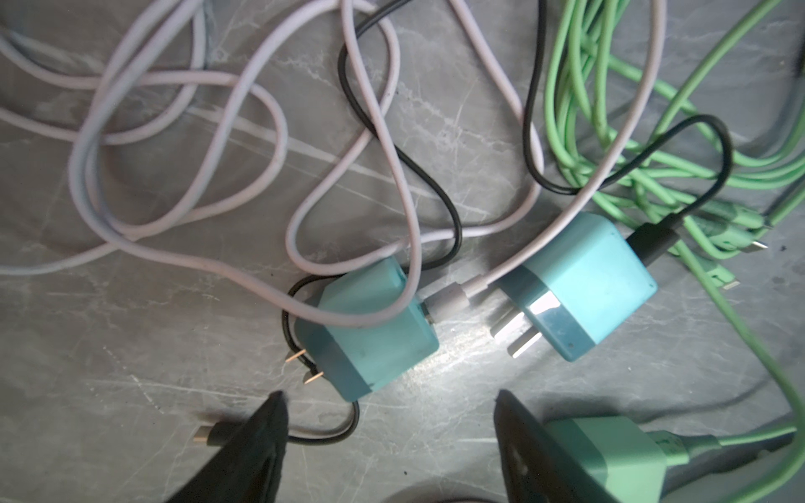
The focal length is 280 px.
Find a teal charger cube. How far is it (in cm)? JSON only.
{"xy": [580, 287], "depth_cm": 10.7}
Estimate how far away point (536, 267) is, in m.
0.109
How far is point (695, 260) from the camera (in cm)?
11.9
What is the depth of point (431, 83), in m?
0.115
